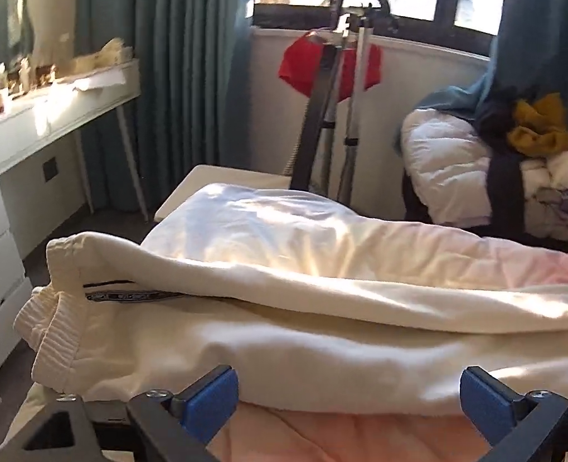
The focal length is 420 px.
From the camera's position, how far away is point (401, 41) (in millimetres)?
1501

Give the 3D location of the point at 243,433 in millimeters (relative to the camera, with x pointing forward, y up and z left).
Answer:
(379, -198, 46)

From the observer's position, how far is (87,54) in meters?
1.729

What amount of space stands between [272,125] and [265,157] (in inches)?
6.39

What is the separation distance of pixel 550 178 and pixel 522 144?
0.447 feet

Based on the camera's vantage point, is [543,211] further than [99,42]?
No

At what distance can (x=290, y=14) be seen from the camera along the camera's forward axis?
1591 mm

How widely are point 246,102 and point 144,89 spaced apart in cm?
48.5

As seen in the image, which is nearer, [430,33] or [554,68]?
[554,68]

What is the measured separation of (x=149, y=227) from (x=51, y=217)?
0.511m

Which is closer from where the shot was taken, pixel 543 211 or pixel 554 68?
pixel 543 211

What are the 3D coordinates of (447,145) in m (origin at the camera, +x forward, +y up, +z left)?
(1.184, 0.269, -0.489)

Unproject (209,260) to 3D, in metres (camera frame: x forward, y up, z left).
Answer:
(0.592, -0.041, 0.108)

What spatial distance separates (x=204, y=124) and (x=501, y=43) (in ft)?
4.127

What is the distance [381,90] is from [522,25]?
0.621 m

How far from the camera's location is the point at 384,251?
2.116 ft

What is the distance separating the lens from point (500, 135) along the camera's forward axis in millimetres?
1190

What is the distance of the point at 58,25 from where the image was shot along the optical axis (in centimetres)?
152.2

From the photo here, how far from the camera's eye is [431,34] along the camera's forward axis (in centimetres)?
150.9

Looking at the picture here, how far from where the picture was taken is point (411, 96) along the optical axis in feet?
5.104

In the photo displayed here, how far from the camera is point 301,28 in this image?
1602 millimetres

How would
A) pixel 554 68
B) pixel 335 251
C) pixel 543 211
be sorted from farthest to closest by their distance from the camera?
1. pixel 554 68
2. pixel 543 211
3. pixel 335 251

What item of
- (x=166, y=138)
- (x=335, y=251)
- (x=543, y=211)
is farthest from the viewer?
(x=166, y=138)
